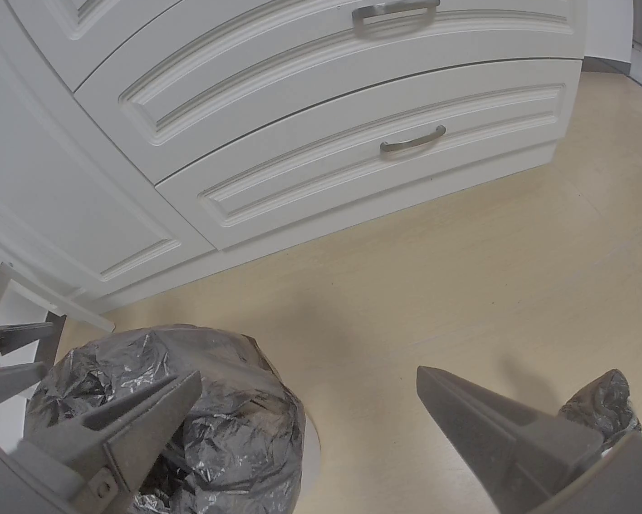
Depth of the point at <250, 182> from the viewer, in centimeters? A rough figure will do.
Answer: The camera is 35 cm from the point at <250, 182>.
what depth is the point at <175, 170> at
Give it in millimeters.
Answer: Estimated at 296 mm.
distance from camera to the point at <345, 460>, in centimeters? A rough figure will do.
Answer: The camera is 27 cm from the point at <345, 460>.
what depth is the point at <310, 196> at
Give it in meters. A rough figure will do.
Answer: 0.39 m.
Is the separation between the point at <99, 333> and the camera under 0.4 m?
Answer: no
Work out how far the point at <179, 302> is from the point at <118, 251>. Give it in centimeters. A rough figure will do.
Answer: roughly 20 cm
